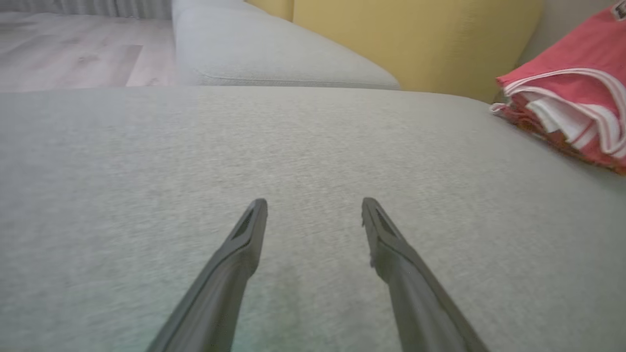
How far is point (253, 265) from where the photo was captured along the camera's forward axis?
84mm

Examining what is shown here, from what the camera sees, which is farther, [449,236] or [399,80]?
[399,80]

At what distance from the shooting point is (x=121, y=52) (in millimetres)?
1528

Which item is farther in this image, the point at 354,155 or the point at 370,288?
the point at 354,155

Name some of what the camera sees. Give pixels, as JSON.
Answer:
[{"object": "garment", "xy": [571, 98]}]

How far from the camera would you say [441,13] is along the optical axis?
0.585 meters

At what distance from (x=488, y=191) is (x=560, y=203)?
0.082m

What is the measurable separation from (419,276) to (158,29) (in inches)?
120.43

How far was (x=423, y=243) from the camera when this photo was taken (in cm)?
14.1

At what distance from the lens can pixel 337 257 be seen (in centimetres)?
12.3

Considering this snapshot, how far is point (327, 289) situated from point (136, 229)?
0.315ft

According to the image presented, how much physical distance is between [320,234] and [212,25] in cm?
91.0

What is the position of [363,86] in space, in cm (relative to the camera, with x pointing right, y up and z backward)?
(12.6, 25.8, -60.4)

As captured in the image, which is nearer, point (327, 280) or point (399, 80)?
point (327, 280)

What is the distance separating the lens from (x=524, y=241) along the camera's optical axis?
0.526ft

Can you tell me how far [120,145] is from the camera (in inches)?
6.26

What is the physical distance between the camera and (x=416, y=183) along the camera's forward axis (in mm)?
184

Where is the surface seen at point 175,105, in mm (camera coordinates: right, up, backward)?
(-129, 77, -221)
